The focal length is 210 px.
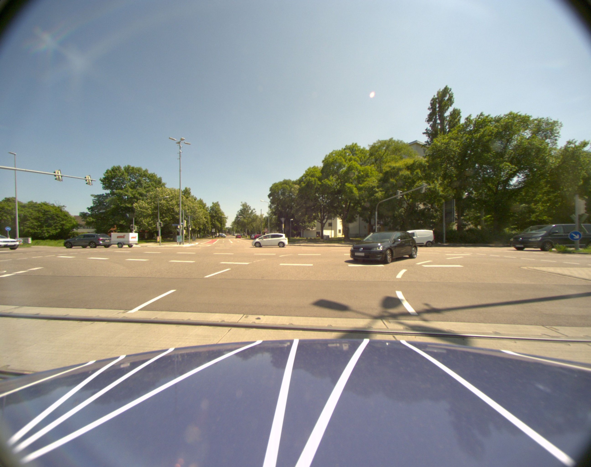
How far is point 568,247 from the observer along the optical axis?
14.2 m

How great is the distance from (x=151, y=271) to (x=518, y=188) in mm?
39761

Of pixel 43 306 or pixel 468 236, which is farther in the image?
pixel 468 236

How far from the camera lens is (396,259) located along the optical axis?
952 cm

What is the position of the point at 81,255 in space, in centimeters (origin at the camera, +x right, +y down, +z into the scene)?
(-1518, 140, 1467)

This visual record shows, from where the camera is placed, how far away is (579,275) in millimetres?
7216

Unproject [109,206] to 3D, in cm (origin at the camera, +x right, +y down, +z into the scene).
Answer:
(-5014, -783, 5558)

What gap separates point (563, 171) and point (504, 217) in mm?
6745

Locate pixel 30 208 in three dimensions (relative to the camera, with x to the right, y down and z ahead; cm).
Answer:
(-6536, -675, 5098)

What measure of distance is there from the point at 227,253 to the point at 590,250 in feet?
78.5

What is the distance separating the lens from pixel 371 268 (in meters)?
8.94

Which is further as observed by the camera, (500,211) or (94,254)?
(500,211)

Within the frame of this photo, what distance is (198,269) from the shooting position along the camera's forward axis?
9034 mm

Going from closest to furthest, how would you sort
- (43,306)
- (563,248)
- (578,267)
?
(43,306)
(578,267)
(563,248)

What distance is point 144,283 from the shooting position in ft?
22.5

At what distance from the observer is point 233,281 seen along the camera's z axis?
6983 millimetres

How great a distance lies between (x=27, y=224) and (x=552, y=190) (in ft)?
334

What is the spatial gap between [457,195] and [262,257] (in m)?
29.0

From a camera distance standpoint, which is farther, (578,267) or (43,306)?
(578,267)

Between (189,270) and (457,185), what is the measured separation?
32.4 metres

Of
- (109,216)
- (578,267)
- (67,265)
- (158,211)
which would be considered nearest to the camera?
(578,267)

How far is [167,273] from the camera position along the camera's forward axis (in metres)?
8.39

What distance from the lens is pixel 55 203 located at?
61.7m
